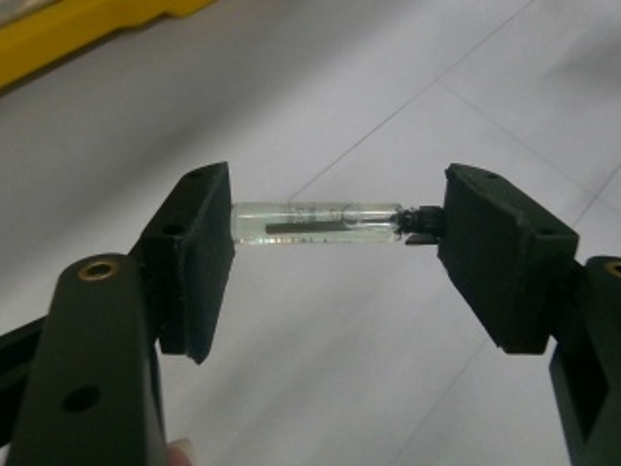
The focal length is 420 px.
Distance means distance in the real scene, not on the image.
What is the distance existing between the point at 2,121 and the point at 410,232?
182mm

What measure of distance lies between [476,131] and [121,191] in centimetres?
16.2

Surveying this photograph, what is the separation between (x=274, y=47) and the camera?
21.3 centimetres

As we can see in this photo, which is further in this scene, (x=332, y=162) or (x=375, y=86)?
(x=375, y=86)

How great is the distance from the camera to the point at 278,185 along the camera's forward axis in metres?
0.177

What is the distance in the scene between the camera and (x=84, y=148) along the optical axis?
0.177 m

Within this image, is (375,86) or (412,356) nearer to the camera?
(412,356)

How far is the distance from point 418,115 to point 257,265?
10.7cm

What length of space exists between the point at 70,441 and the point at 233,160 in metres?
0.146

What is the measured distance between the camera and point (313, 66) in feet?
0.685

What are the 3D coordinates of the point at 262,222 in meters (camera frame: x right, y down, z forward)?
(-0.011, -0.002, 0.094)

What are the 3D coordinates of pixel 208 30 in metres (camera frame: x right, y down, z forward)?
(-0.052, -0.103, 0.214)

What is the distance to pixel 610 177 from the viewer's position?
196 mm

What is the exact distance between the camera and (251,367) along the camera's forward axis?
14.4cm

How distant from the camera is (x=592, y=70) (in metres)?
0.227

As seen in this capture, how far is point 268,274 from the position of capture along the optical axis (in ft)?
0.524

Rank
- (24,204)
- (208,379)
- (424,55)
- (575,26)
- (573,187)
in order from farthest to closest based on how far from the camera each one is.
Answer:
(575,26) → (424,55) → (573,187) → (24,204) → (208,379)

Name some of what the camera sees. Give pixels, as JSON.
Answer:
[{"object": "small clear vial", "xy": [317, 222]}]
